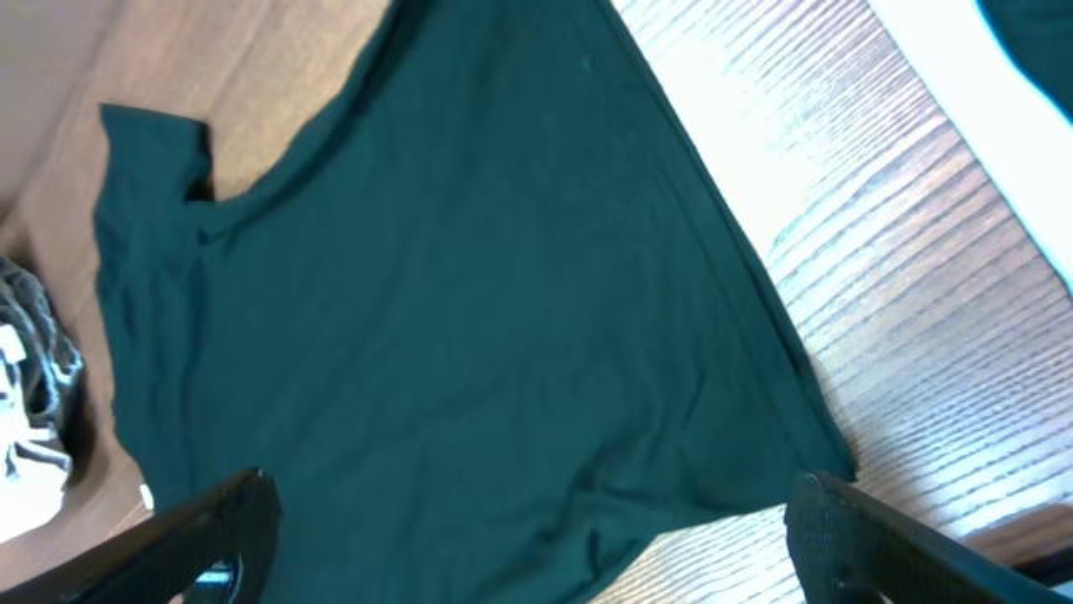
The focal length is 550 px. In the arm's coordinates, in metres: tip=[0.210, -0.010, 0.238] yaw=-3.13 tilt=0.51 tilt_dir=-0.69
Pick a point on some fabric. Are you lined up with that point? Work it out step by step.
Fabric: pixel (463, 329)
Going straight down, the gripper lands at: (697, 317)
Offset right in the image ~ -0.160 m
Offset up in the image ~ -0.018 m
Image right, in the arm's axes = (cos(yaw), sin(yaw)) = (cos(-3.13), sin(-3.13)) = (-1.000, -0.012)
Image up, in the arm's axes = (-sin(yaw), cos(yaw)) = (0.012, -1.000)
Move = offset right * image right + offset up * image up = -0.160 * (-1.000, -0.012) + (-0.018) * (0.012, -1.000) = (0.160, 0.020) m
Goal = tip + move = (0.210, -0.010) + (0.160, 0.020) = (0.370, 0.010) m
Length of the move = sqrt(0.160**2 + 0.020**2) = 0.161 m
Lined up (within 0.02 m)? 0.161 >= 0.02, so no
